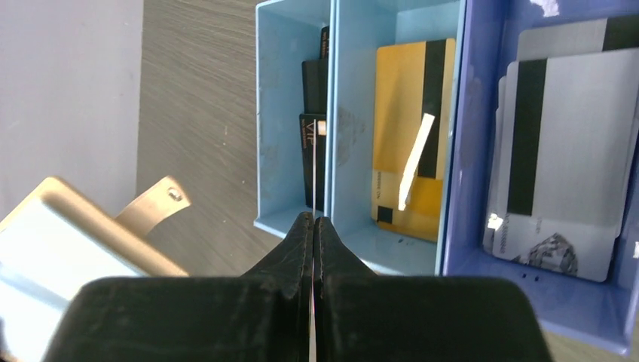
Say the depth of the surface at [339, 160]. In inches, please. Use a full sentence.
The distance from the camera to the surface at [339, 160] is 8.3 inches.
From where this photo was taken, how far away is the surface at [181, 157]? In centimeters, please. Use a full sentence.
In camera coordinates, the surface at [181, 157] has a depth of 47.7 centimeters.
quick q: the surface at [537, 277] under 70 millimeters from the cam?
No
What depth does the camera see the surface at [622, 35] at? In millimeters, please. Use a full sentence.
Relative to the camera, the surface at [622, 35] sits at a depth of 150 millimeters.
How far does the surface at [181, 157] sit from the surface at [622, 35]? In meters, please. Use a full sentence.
Going straight from the surface at [622, 35] to the surface at [181, 157] covers 0.476 meters.
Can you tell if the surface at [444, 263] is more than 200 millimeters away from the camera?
No
